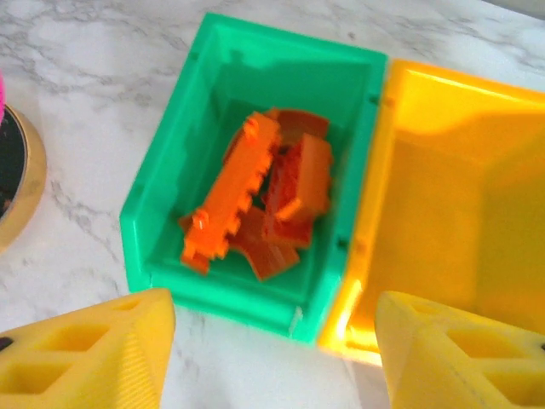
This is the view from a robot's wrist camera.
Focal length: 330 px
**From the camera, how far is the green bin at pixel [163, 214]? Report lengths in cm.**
20.7 centimeters

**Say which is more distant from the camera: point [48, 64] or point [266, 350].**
point [48, 64]

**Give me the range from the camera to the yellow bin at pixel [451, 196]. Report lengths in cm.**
26.0 centimeters

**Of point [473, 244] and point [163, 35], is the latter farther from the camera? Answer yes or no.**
yes

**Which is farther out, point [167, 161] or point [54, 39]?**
point [54, 39]

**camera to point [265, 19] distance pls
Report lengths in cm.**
30.9 centimeters

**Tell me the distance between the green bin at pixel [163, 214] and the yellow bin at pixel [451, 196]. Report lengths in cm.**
21.6 centimeters

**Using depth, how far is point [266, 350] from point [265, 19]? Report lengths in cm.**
28.5 centimeters

